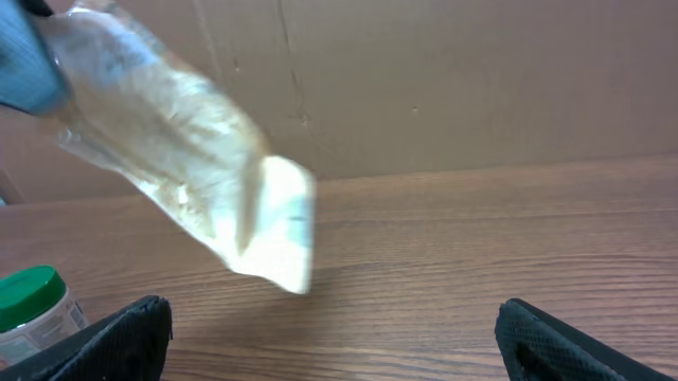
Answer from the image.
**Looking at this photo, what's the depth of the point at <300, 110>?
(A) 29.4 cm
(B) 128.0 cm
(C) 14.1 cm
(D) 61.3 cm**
(D) 61.3 cm

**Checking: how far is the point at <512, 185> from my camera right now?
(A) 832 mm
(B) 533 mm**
(B) 533 mm

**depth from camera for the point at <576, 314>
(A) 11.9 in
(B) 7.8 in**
(A) 11.9 in

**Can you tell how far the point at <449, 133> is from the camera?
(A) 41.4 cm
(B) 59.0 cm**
(B) 59.0 cm

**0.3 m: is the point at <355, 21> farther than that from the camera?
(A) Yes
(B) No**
(A) Yes

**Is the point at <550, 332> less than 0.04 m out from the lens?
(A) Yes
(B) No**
(B) No

